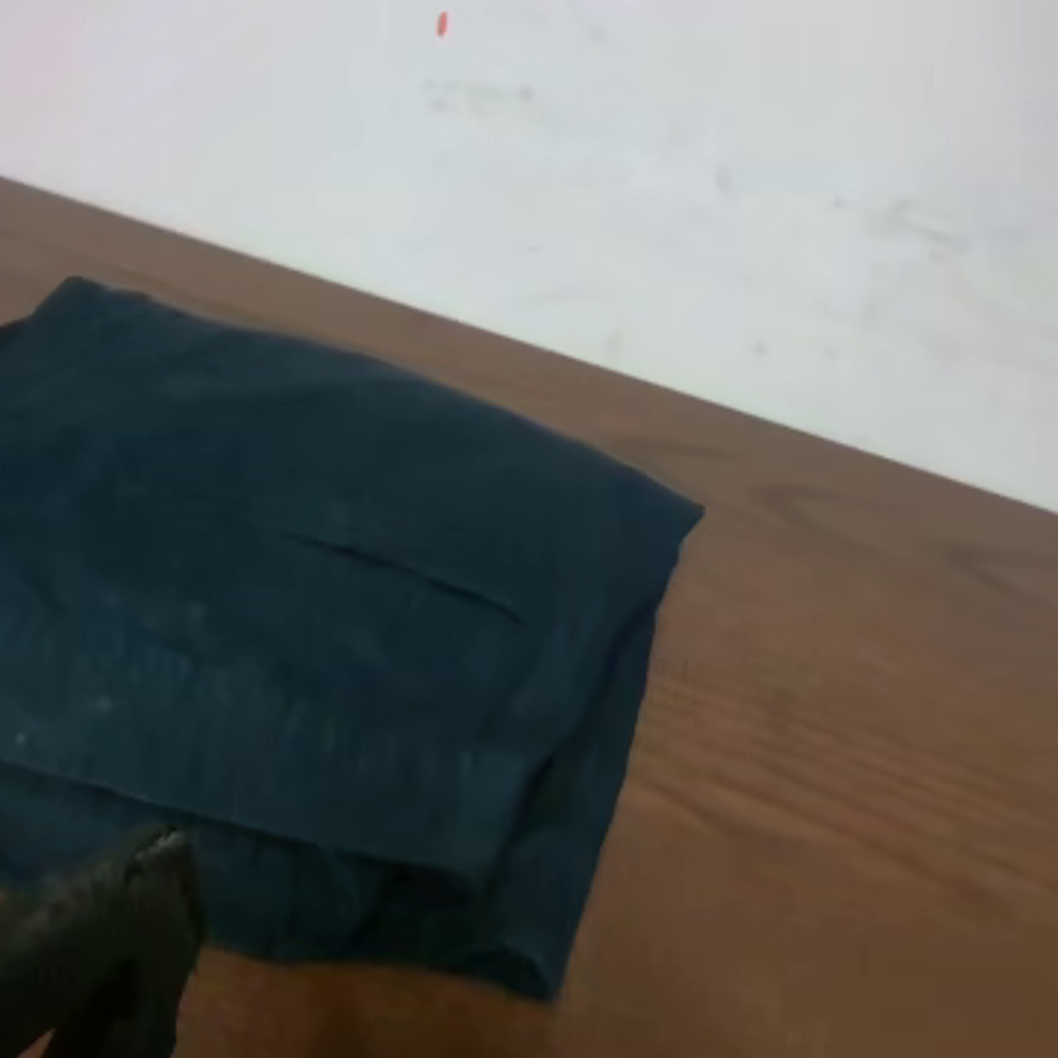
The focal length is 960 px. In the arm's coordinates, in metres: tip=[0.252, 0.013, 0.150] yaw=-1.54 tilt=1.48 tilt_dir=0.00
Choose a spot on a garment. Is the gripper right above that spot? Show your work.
Garment: pixel (171, 574)
Where the gripper would land: below the image
Offset right in the image: about -0.110 m
Offset up in the image: about 0.167 m
Image right, in the arm's axes = (cos(yaw), sin(yaw)) = (cos(-1.54), sin(-1.54)) = (0.031, -1.000)
Image up, in the arm's axes = (-sin(yaw), cos(yaw)) = (1.000, 0.031)
Move = offset right * image right + offset up * image up = -0.110 * (0.031, -1.000) + 0.167 * (1.000, 0.031) = (0.164, 0.115) m
New position = tip + move = (0.252, 0.013) + (0.164, 0.115) = (0.416, 0.128) m
Length of the move = sqrt(0.164^2 + 0.115^2) = 0.200 m
Lined up (within 0.02 m)? 0.200 >= 0.02, so no
